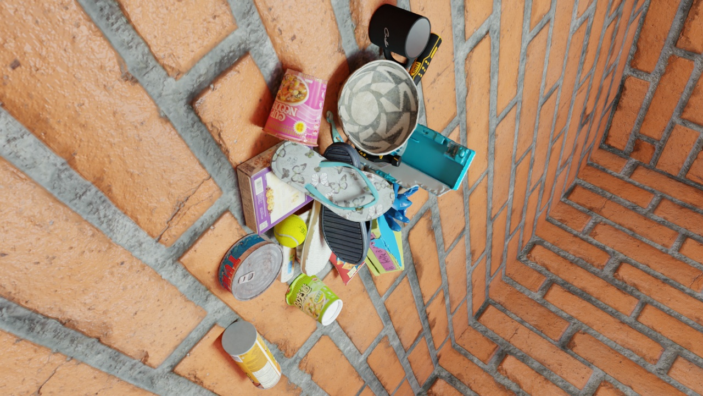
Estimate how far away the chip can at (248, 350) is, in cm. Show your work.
Opposite edges: (230, 324), (272, 387)
True size across the line of sight ≈ 16.8 cm
Size in pixels = sqrt((272 - 230)^2 + (387 - 324)^2) = 76 px
Focal length ≈ 500 px
Depth = focal length * true size / size in pixels = 500 * 16.8 / 76 = 110.5 cm
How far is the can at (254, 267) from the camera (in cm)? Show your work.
Opposite edges: (272, 242), (228, 291)
True size across the line of sight ≈ 12.8 cm
Size in pixels = sqrt((272 - 228)^2 + (291 - 242)^2) = 66 px
Depth = focal length * true size / size in pixels = 500 * 12.8 / 66 = 97.0 cm
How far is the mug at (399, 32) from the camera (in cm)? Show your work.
Opposite edges: (369, 21), (426, 47)
True size across the line of sight ≈ 11.7 cm
Size in pixels = sqrt((426 - 369)^2 + (47 - 21)^2) = 63 px
Depth = focal length * true size / size in pixels = 500 * 11.7 / 63 = 92.9 cm
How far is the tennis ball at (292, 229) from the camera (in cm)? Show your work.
Opposite edges: (277, 241), (305, 222)
True size across the line of sight ≈ 6.6 cm
Size in pixels = sqrt((305 - 277)^2 + (241 - 222)^2) = 34 px
Depth = focal length * true size / size in pixels = 500 * 6.6 / 34 = 97.1 cm
